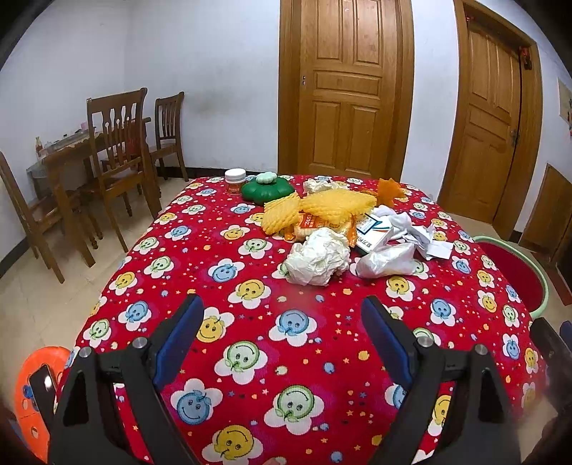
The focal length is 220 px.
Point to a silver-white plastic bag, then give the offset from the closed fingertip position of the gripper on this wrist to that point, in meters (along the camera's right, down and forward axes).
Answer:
(390, 259), offset (0.112, -0.011, 0.080)

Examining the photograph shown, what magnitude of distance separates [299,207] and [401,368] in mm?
248

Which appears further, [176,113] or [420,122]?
[176,113]

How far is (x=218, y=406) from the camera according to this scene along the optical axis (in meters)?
0.118

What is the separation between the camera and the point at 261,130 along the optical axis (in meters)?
1.620

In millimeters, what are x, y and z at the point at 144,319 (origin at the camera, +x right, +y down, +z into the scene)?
(-137, 82, 174)

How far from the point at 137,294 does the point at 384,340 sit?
237 mm

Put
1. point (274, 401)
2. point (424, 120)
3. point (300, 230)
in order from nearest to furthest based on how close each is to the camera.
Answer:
point (274, 401) → point (300, 230) → point (424, 120)

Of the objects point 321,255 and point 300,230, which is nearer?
point 321,255

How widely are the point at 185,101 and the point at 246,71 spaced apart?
2.258 ft

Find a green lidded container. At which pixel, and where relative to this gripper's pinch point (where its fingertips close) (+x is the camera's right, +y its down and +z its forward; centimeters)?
[266,190], offset (-2.8, -11.5, 24.1)

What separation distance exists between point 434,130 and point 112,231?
2490mm

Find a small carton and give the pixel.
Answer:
(372, 231)

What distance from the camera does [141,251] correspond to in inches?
10.19

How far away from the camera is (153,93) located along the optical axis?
1644mm

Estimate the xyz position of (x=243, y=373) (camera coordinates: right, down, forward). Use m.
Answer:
(-0.031, 0.104, 0.142)

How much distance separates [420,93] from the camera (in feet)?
3.446

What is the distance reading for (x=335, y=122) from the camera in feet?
5.214

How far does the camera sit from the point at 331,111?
5.071 feet

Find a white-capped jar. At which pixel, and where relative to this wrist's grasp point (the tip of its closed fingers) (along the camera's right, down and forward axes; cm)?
[235, 181], offset (-8.9, -13.8, 26.5)

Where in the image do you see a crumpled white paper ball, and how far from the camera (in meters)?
[318,257], 0.199 meters

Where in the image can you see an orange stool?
[24,411]

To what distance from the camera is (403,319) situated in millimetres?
177
